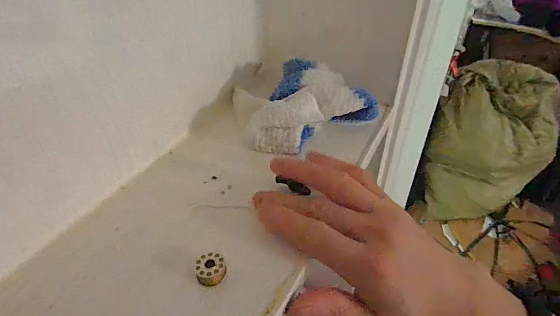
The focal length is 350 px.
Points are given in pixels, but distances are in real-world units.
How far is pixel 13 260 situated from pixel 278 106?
23.0 cm

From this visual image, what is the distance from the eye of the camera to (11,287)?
0.227 metres

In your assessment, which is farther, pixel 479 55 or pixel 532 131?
pixel 479 55

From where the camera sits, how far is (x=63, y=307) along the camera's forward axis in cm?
21.8

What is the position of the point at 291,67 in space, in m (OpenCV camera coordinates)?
(0.012, -0.095, 0.371)

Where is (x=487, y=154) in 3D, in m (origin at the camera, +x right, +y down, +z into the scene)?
(0.921, -0.017, 1.564)

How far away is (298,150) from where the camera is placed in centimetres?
33.0

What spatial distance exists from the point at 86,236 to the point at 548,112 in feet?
6.023

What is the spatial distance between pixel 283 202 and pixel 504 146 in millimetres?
1579

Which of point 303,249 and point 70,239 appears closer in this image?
point 303,249

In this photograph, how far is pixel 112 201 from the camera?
0.291 meters

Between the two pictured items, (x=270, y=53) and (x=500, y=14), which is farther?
(x=500, y=14)

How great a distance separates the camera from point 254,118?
0.329 metres

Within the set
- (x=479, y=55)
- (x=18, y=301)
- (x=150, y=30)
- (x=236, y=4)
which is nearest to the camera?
(x=18, y=301)

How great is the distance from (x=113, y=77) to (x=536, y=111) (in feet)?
5.504

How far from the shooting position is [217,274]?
8.86 inches

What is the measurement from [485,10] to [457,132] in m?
0.994

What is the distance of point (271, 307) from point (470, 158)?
167.3 cm

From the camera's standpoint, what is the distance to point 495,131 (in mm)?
1508

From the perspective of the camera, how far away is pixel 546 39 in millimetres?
1769

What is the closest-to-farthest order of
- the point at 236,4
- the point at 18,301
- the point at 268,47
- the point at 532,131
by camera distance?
1. the point at 18,301
2. the point at 236,4
3. the point at 268,47
4. the point at 532,131

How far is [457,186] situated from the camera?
1.735 metres

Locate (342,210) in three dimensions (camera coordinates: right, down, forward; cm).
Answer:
(4.4, 3.7, 24.6)
